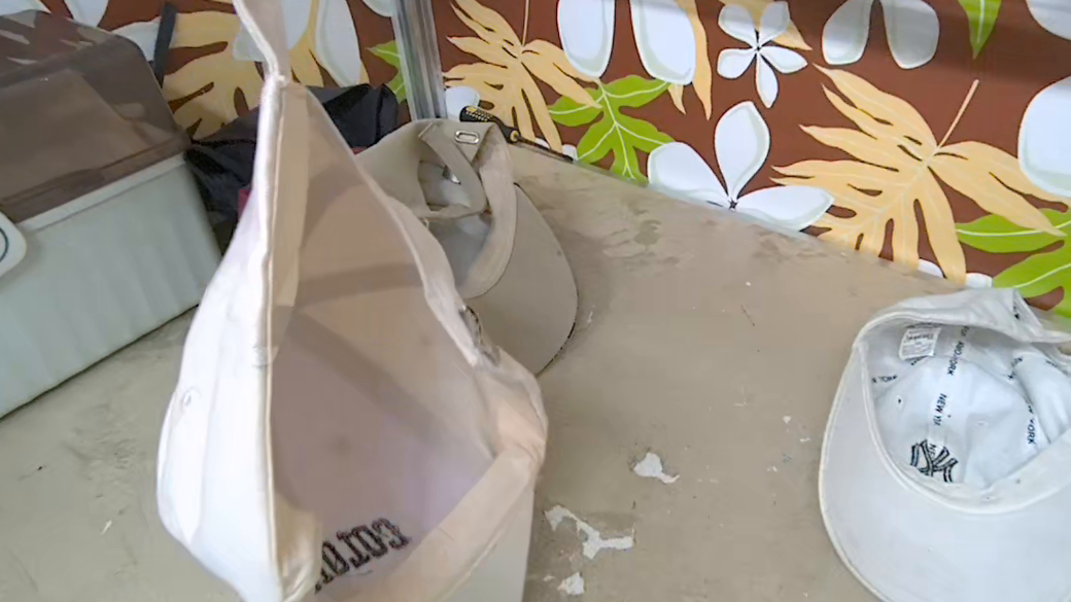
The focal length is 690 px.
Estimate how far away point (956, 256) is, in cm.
67.8
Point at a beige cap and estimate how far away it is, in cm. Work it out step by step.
Position in the image: (440, 165)
Edges: (412, 123), (568, 336)
Size in the image = √((568 − 412)² + (336 − 123)²) = 264 px
Actual size ≈ 22.6 cm
Distance = focal length × actual size / size in the image = 690 × 22.6 / 264 = 59.1 cm
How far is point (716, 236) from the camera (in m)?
0.719
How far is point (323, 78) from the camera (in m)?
0.864
